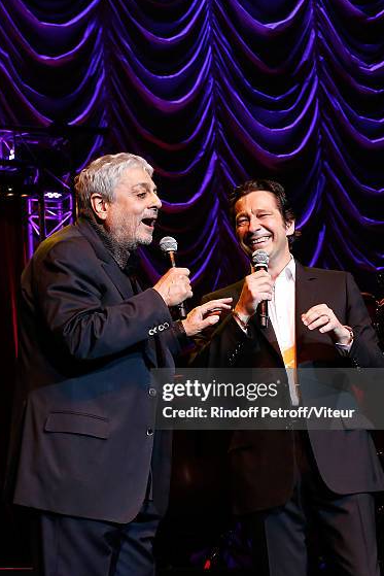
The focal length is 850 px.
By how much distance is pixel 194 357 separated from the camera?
9.77 ft

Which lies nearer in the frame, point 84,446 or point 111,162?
point 84,446

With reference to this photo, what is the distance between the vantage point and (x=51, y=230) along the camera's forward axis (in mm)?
6105

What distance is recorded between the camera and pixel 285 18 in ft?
21.4

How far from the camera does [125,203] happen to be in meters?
2.60

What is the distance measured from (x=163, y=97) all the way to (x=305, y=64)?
1.17 meters

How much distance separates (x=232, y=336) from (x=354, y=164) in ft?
13.8

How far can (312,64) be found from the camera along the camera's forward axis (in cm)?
655

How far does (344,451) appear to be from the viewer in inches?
100

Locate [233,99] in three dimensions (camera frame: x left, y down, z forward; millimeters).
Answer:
(-307, -1404, 6371)

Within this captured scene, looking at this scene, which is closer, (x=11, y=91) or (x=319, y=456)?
(x=319, y=456)

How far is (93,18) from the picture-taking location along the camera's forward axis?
20.0 ft

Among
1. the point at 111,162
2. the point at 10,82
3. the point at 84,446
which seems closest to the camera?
the point at 84,446

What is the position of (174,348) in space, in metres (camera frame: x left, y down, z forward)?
(0.05, 0.19, 2.67)

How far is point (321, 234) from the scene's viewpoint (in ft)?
21.2

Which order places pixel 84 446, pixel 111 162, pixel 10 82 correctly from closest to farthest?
pixel 84 446, pixel 111 162, pixel 10 82

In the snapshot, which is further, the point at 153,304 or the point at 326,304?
the point at 326,304

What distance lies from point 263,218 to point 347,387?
65 cm

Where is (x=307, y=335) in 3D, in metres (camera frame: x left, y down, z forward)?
(-0.36, 0.15, 2.69)

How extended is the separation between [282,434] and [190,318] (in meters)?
0.46

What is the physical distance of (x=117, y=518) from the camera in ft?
7.34

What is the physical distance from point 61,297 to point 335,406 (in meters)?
0.92

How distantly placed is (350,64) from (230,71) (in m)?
0.95
